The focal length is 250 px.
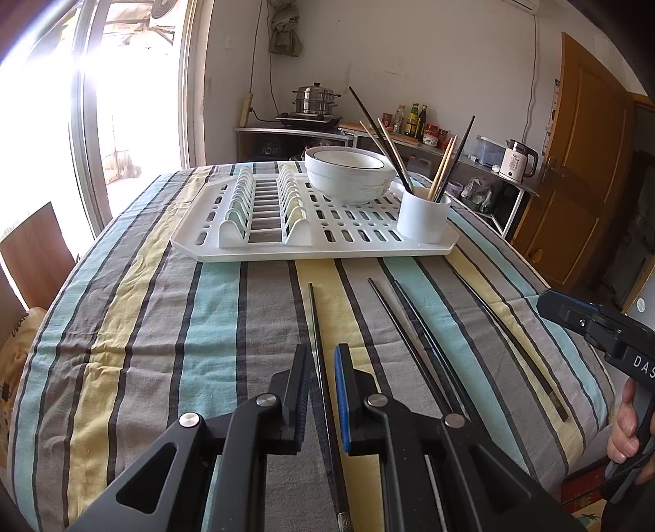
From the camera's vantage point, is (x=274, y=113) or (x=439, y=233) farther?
(x=274, y=113)

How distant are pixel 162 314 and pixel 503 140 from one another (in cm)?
198.6

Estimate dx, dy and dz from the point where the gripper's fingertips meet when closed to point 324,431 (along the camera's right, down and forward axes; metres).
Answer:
(0.000, 0.059, 0.013)

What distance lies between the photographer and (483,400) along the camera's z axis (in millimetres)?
165

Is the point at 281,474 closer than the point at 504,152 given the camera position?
Yes

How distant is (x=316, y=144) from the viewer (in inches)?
52.76

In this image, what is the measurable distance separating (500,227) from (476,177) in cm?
35.3

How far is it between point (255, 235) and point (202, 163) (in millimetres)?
1260

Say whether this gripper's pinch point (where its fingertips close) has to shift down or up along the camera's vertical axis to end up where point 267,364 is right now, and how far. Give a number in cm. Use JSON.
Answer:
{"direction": "down", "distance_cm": 2.3}

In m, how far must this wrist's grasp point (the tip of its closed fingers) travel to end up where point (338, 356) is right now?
0.022

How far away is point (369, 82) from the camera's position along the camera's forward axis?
4.169 ft

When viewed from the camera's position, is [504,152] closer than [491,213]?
Yes

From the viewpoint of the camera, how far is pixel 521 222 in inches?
46.63

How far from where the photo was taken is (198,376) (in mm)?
160

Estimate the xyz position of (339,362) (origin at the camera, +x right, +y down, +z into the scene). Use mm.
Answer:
(6, 33, 106)

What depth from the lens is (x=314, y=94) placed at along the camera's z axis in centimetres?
117.9

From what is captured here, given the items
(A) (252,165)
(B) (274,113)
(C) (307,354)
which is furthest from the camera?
(B) (274,113)

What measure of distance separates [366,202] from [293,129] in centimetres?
113.8

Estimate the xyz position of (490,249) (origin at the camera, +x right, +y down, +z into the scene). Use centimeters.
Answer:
(28.7, -6.4, 36.5)

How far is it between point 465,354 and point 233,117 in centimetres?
161.8

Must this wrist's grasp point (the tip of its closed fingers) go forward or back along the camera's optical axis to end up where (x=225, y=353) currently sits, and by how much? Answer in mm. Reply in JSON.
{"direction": "forward", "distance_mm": 48}

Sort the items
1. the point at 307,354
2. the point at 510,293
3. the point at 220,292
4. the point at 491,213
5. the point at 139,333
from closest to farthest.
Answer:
the point at 307,354
the point at 139,333
the point at 220,292
the point at 510,293
the point at 491,213

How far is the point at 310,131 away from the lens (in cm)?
117.6

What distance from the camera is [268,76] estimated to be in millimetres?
1246

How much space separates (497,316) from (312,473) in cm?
25.1

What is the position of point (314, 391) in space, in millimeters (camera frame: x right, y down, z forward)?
(-7, 74, 166)

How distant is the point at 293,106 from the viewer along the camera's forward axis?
4.881 feet
